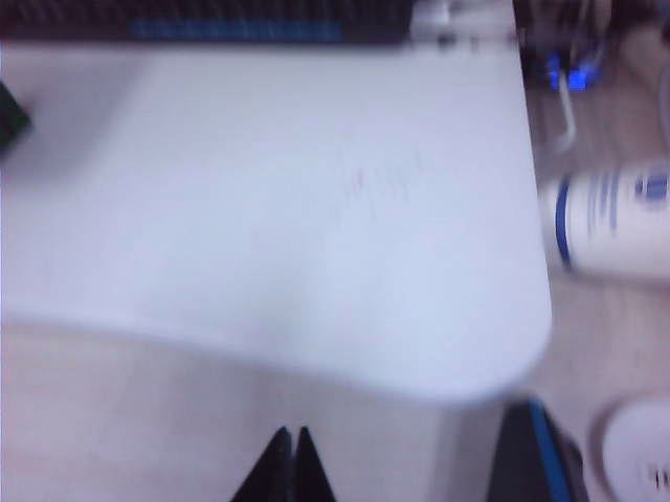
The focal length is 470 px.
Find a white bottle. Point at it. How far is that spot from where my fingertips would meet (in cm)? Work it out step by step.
Where the fingertips would meet: at (296, 434), depth ≈ 9.6 cm
White bottle: at (611, 218), depth ≈ 24.3 cm
Forward = object depth - fingertip depth = 24.3 - 9.6 = 14.7 cm
Right of the fingertips ≈ 14.7 cm
Down from the fingertips ≈ -5.3 cm
Straight-line distance = √(forward² + right² + down²) = √(14.7² + 14.7² + (-5.3)²) = 21.5 cm
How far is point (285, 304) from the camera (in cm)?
23.6
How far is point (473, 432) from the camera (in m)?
0.241
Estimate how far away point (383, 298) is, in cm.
23.2
